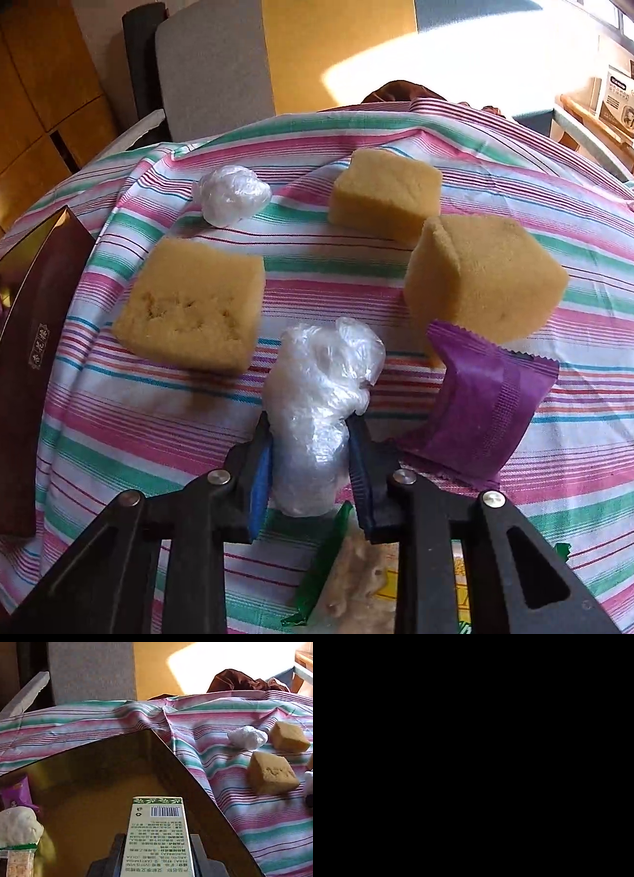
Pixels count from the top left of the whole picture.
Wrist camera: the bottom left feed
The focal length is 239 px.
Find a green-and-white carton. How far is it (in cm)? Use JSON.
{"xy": [155, 844], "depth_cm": 10.5}
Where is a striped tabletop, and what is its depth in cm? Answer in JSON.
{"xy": [293, 848], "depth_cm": 25.0}
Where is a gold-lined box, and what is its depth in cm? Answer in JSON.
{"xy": [87, 801], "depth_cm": 32.6}
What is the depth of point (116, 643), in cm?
84.9
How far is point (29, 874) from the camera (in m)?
0.221
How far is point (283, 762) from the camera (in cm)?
32.7
